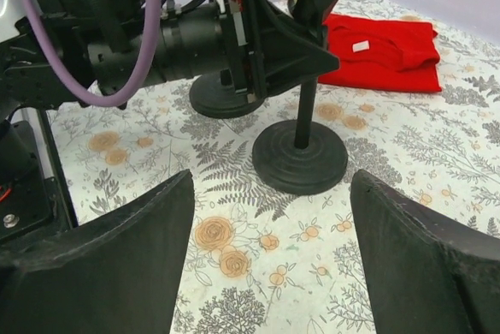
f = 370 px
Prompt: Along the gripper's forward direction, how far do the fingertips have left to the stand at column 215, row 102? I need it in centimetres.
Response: That'd be 27.9 centimetres.

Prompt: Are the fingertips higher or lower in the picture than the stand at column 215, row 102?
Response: The fingertips are lower in the picture.

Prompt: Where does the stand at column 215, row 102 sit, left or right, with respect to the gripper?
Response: I'm going with left.

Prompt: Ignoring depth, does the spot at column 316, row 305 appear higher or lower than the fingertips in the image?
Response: In the image, the spot at column 316, row 305 appears lower than the fingertips.

